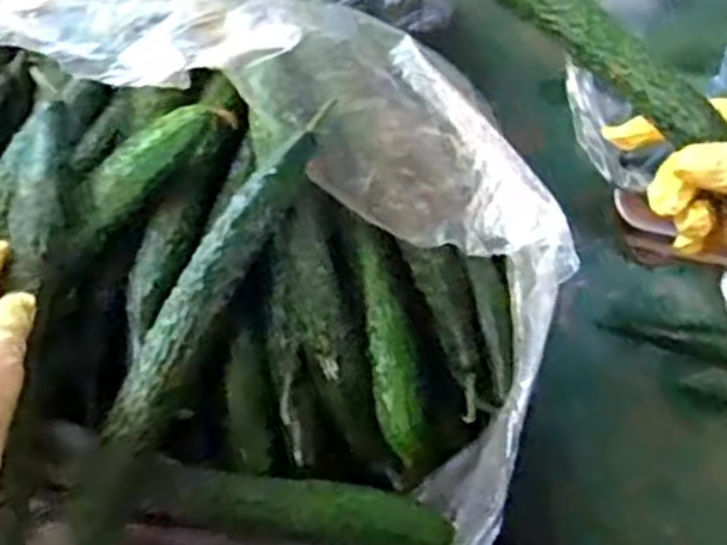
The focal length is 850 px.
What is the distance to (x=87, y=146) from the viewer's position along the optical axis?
623mm

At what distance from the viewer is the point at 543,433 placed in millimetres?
843

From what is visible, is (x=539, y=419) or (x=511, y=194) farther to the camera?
(x=539, y=419)

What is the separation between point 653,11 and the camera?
652mm

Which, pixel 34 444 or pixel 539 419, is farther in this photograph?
pixel 539 419

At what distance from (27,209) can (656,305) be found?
0.606 metres

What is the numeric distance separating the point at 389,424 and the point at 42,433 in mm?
205

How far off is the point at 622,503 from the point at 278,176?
1.652 ft

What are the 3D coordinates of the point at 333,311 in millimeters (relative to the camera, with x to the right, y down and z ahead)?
(-17, 22, 565)

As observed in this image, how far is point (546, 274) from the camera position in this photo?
0.577 m

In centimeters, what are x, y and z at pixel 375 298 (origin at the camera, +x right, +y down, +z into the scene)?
(1.1, 1.5, 59.4)

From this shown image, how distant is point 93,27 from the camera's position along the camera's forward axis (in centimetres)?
62.4

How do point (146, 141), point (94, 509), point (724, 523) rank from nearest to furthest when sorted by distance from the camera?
point (94, 509) < point (146, 141) < point (724, 523)

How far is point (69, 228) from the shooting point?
55.6cm

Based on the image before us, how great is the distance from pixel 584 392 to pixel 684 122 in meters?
0.484

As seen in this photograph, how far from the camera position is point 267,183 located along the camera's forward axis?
536mm

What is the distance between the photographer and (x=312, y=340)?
562mm

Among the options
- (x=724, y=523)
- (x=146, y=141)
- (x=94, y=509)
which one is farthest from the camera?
(x=724, y=523)

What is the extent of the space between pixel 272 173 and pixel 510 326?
0.667 ft

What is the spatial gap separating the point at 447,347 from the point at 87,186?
0.862ft

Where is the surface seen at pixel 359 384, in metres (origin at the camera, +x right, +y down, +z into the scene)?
(0.001, 0.069, 0.565)

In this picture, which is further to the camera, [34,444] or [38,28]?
[38,28]

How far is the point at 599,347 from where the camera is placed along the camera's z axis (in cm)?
85.9
